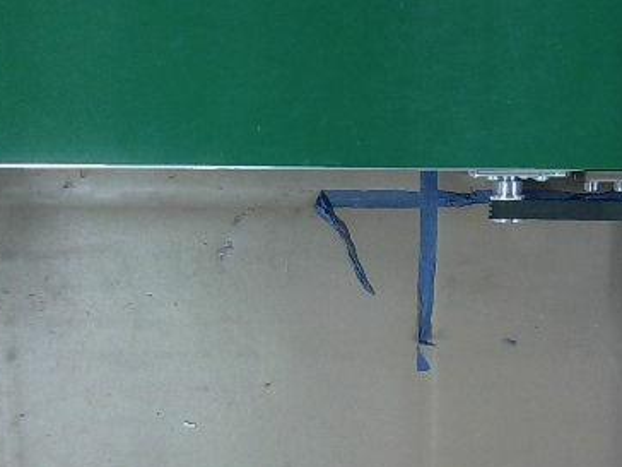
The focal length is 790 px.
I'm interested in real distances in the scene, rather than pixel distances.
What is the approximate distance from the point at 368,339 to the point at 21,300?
8.02 inches

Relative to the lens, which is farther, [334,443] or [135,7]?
[334,443]

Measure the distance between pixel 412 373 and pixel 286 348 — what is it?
7.6 cm

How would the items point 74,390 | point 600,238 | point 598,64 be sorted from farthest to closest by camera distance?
point 74,390 > point 600,238 > point 598,64

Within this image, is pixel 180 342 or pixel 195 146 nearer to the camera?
pixel 195 146

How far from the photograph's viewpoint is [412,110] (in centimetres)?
38.4

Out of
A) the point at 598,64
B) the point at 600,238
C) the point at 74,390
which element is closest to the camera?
the point at 598,64

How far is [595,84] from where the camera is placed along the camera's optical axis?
1.233 feet

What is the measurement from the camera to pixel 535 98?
0.379 metres

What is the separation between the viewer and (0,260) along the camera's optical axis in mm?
480

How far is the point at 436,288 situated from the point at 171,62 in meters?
0.191

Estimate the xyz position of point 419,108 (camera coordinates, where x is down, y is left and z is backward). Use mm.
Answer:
(-60, -52, -384)

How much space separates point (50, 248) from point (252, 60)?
0.578ft

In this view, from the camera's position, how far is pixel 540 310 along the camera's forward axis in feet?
1.492

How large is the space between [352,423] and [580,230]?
0.576ft

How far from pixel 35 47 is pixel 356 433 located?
0.888ft

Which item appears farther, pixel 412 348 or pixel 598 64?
pixel 412 348

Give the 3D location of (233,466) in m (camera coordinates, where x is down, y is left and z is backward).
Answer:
(0.140, 0.047, -0.478)

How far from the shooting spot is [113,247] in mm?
474

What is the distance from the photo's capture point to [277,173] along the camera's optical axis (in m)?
0.463

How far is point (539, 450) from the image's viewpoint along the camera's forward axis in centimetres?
46.1

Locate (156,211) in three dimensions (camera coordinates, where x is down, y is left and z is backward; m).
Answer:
(-0.012, 0.088, -0.470)

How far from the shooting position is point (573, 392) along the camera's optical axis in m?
0.456
